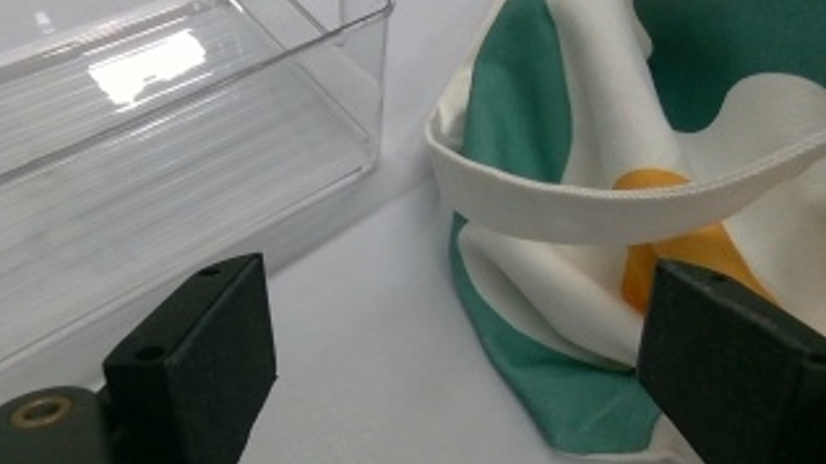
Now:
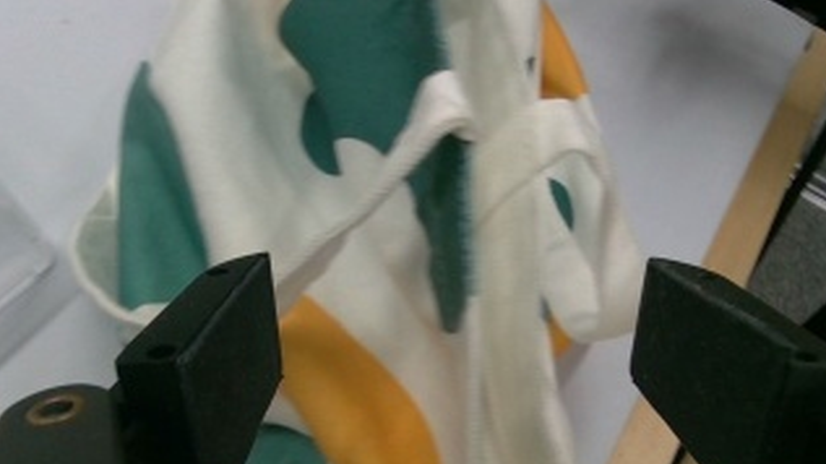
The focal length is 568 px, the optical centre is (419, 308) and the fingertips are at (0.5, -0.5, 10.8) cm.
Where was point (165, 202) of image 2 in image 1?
[519, 119]
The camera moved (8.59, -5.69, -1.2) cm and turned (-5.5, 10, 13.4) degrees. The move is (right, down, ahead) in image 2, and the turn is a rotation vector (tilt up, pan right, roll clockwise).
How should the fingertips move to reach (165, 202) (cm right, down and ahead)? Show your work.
Match in image 1: (519, 119)
Lens distortion: small
Corrected for the turn = (519, 119) rotated by (5.5, -10, -13.4) degrees = (367, 51)
Shift in x = 367 - 165 = 202 px
Pixels from centre = 367 - 419 = -52 px
Depth = (focal length * move right - pixels from centre * move ahead) / shift = (568 * 8.59 - (-52) * (-1.2)) / 202 = (4879.12 - 62.4) / 202 = 4816.72 / 202 = 23.8 cm
Right of the camera = (x - centre x) * depth / focal length = (165 - 419) * 23.8 / 568 = -10.6 cm
Down from the camera = (y - centre y) * depth / focal length = (202 - 308) * 23.8 / 568 = -4.4 cm
Offset = (right, down, depth) - fingertips = (-10.6, -4.4, 23.8) - (0.5, -0.5, 10.8) = (-11.1, -3.9, 13.0) cm
Between the fingers? no
